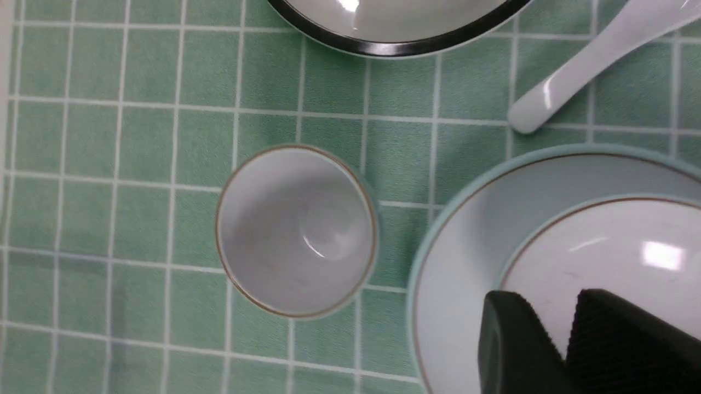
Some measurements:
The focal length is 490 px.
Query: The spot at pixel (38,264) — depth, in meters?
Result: 0.318 m
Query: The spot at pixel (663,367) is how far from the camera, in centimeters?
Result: 8.6 cm
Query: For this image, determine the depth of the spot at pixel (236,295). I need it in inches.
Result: 11.4 in
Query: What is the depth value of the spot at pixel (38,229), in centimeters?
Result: 31.9 cm
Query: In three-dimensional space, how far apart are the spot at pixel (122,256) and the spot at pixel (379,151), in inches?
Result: 6.7 in
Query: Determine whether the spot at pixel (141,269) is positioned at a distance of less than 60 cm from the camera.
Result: Yes
